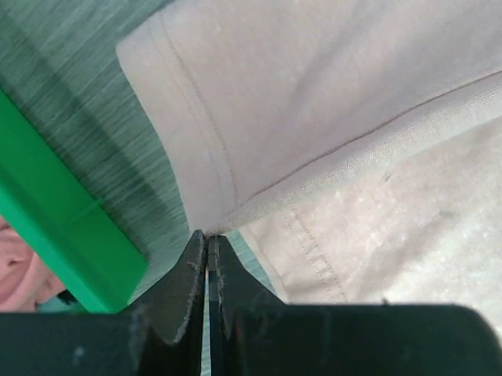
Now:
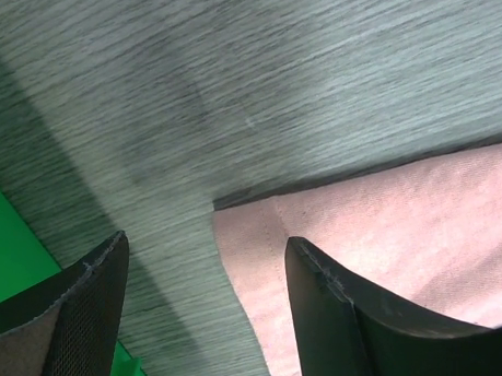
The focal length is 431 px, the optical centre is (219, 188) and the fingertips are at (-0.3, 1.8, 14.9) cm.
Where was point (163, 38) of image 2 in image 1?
out of view
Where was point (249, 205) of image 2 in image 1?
[141, 27]
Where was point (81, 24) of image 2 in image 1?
out of view
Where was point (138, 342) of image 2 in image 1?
[108, 196]
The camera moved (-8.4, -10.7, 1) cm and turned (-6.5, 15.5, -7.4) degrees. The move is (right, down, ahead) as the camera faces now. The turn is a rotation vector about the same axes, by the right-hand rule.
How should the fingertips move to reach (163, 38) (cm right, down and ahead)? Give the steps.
Match in image 1: out of view, so can't triangulate
Depth by eye ≈ 14.1 cm
Right of the camera = (x − centre x) × depth / focal length = (163 − 219) × 14.1 / 431 = -1.8 cm
Down from the camera = (y − centre y) × depth / focal length = (38 − 188) × 14.1 / 431 = -4.9 cm
Offset = (right, down, depth) − fingertips = (-1.8, -4.9, 14.1) − (-0.3, 1.8, 14.9) = (-1.5, -6.7, -0.8) cm
Would the fingertips close on that exact spot? no
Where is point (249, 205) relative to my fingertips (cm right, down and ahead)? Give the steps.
Match in image 1: (141, 27)
Lens distortion: small
With the camera's turn undone = (141, 27) rotated by (6.5, -15.5, 7.4) degrees = (32, -67)
Parallax in y = -67 − 205 = -272 px
Pixels from centre = -67 − 188 = -255 px
Depth = (focal length × move down − pixels from centre × move ahead) / parallax = (431 × (-10.7) − (-255) × 1) / (-272) = (-4611.7 − (-255)) / (-272) = -4356.7 / (-272) = 16.0 cm
Right of the camera = (x − centre x) × depth / focal length = (249 − 219) × 16.0 / 431 = 1.1 cm
Down from the camera = (y − centre y) × depth / focal length = (205 − 188) × 16.0 / 431 = 0.6 cm
Offset = (right, down, depth) − fingertips = (1.1, 0.6, 16.0) − (-0.3, 1.8, 14.9) = (1.4, -1.2, 1.1) cm
Would the fingertips close on that exact spot? no
